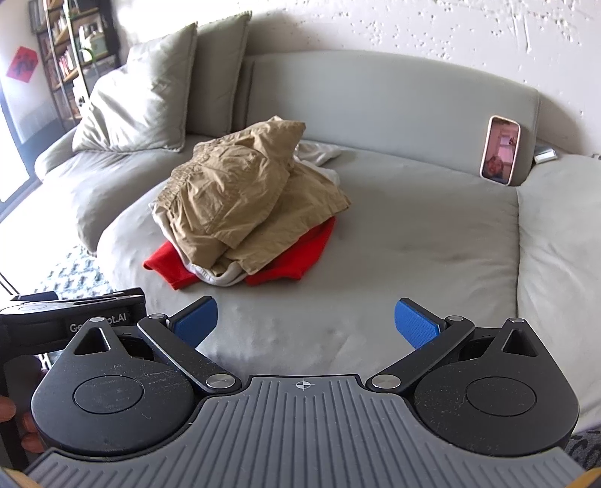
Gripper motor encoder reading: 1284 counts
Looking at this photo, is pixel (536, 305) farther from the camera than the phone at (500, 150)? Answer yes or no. no
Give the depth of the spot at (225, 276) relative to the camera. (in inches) about 13.9in
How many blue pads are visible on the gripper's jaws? Two blue pads are visible.
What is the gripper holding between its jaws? The gripper is not holding anything.
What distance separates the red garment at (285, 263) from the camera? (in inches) about 15.4in
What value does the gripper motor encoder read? 1284 counts
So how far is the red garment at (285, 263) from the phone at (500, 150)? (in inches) about 21.5in
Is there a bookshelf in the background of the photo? Yes, there is a bookshelf in the background.
